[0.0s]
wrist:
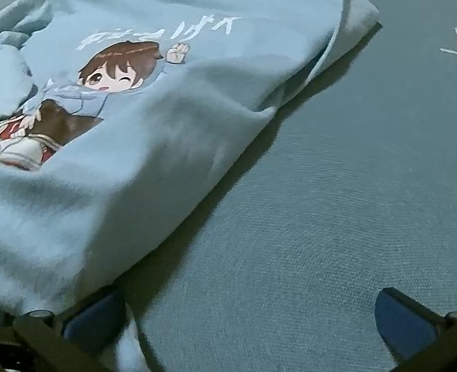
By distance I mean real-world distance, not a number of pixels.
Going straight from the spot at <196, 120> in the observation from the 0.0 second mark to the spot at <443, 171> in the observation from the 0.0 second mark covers 0.124 m.
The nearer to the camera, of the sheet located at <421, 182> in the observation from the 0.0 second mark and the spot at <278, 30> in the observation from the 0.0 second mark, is the sheet located at <421, 182> in the observation from the 0.0 second mark.
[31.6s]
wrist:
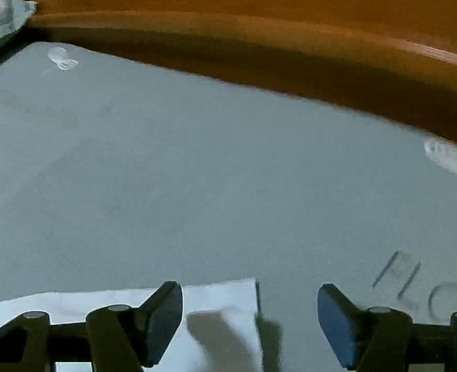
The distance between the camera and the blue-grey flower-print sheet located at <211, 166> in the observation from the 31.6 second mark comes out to 0.286 m.
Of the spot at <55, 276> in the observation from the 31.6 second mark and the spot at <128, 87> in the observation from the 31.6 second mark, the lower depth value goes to the spot at <55, 276> in the observation from the 31.6 second mark.
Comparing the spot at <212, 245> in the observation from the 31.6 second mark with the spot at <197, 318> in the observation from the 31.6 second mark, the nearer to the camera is the spot at <197, 318> in the observation from the 31.6 second mark.
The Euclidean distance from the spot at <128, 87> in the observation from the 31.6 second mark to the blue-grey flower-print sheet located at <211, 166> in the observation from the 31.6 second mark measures 0.194 m.
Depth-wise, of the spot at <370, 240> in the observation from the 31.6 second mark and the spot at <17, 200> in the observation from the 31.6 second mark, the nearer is the spot at <370, 240> in the observation from the 31.6 second mark.
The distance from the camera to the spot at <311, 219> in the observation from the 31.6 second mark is 0.229 m.
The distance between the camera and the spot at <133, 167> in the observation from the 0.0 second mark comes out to 0.143 m.
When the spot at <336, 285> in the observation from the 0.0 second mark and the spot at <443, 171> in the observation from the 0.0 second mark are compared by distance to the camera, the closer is the spot at <336, 285> in the observation from the 0.0 second mark.
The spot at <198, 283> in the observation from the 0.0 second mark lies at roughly 0.155 m from the camera.
